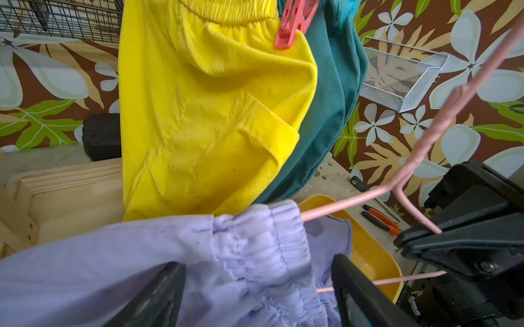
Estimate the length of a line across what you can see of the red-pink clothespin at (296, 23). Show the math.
True size ≈ 2.1 cm
Edges: (281, 19), (307, 27)
Size in pixels = √((307 − 281)² + (27 − 19)²) = 27 px
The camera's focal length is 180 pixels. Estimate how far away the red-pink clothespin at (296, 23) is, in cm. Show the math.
Distance from the camera = focal length × true size / size in pixels = 180 × 2.1 / 27 = 14.0 cm
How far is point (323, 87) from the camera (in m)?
0.159
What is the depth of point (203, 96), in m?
0.231
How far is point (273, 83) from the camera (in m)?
0.149
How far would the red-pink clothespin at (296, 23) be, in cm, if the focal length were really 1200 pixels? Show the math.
Distance from the camera = focal length × true size / size in pixels = 1200 × 2.1 / 27 = 93.3 cm
